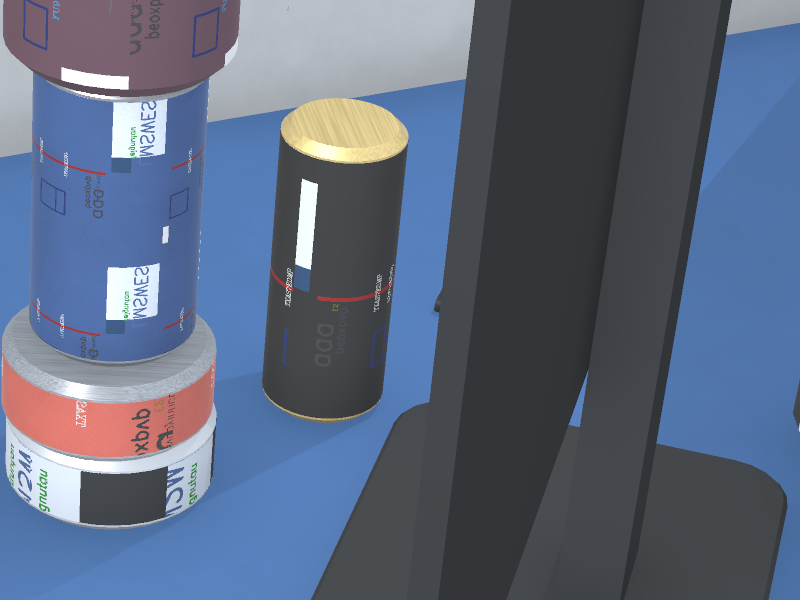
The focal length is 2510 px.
**What depth would a depth sensor at the camera report for the spot at (393, 514)?
(A) 266.4 centimeters
(B) 431.5 centimeters
(C) 101.5 centimeters
(D) 164.4 centimeters**
(C)

**From the camera, how far is the can @ (115, 221)?
(A) 26.1 centimeters
(B) 94.1 centimeters
(C) 178.9 centimeters
(D) 49.5 centimeters**
(B)

**Give me the depth of the spot at (604, 301).
(A) 428.9 centimeters
(B) 195.6 centimeters
(C) 89.2 centimeters**
(C)

**Where along the depth axis is the spot at (211, 535), counting from the camera?
(A) 100.8 centimeters
(B) 70.5 centimeters**
(A)

**What is the distance between the spot at (604, 301) and the can @ (115, 221), measured point to point?
(A) 40.8 centimeters
(B) 18.8 centimeters**
(B)

**Compute the depth of the spot at (183, 164) in camera coordinates.
(A) 94.3 centimeters
(B) 46.0 centimeters**
(A)

**What's the z-distance of the spot at (548, 523) from the camera?
(A) 51.6 centimeters
(B) 101.9 centimeters**
(B)

**230 centimeters — is the spot at (319, 178) closer than that to the camera?
(A) No
(B) Yes**
(B)

